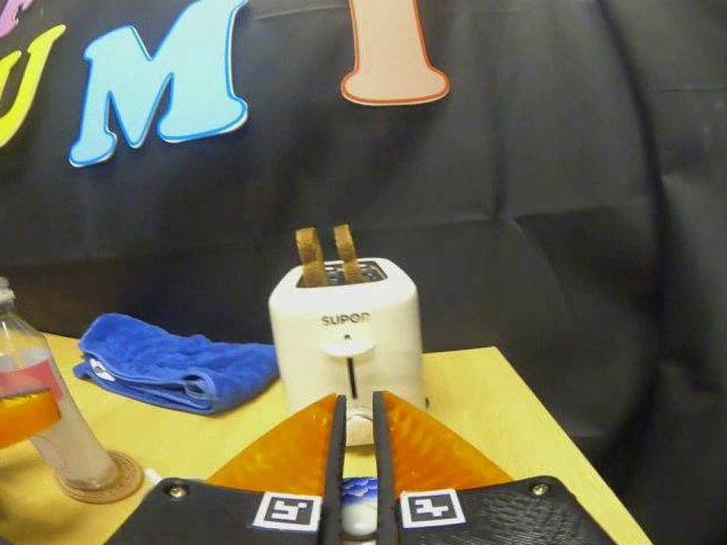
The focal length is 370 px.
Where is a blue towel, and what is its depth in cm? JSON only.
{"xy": [193, 374], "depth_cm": 35.6}
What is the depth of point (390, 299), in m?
0.27
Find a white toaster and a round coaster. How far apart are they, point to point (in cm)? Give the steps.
White toaster: at (345, 325), depth ≈ 26.3 cm
Round coaster: at (127, 482), depth ≈ 19.0 cm
Gap in the image plane ≈ 23.2 cm
Depth gap = 26.3 − 19.0 = 7.3 cm
Distance = √(gap in the image plane² + depth gap²) = √(23.2² + 7.3²) = 24.3 cm
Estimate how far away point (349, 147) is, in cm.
49.3
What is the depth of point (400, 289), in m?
0.28
